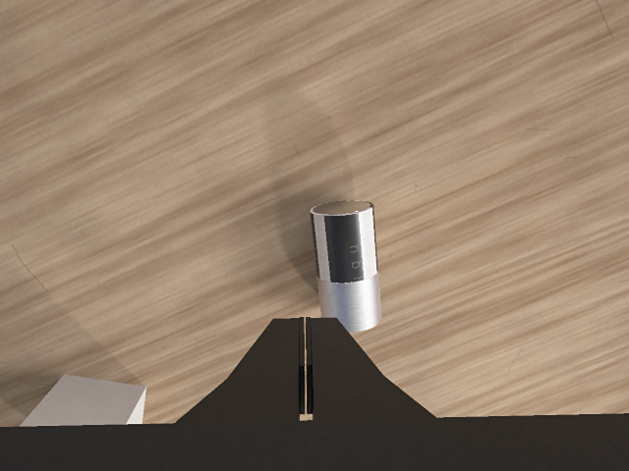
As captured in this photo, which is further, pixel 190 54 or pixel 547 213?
pixel 547 213

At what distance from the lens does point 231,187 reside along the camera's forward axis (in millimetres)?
203

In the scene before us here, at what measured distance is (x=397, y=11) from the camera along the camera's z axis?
7.33 inches

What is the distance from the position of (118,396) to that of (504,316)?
0.182 metres

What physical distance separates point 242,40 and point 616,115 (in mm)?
157

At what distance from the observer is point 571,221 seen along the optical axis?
21.1cm

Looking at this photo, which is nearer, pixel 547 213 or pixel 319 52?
pixel 319 52

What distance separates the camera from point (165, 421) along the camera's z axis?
0.767 ft

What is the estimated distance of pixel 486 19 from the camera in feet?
0.616

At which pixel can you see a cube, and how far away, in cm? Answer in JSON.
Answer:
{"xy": [88, 403], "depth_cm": 20.9}

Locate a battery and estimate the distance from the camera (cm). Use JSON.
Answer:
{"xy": [347, 263], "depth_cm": 18.6}

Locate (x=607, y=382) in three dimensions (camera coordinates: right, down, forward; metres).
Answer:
(0.144, 0.072, 0.234)

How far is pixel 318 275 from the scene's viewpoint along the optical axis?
0.196 m

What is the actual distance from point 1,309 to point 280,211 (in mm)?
134

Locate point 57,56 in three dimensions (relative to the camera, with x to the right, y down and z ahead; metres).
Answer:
(-0.101, -0.070, 0.187)

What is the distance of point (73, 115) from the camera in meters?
0.194

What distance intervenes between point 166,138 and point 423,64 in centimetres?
10.9

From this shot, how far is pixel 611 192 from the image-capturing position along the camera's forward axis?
208 mm
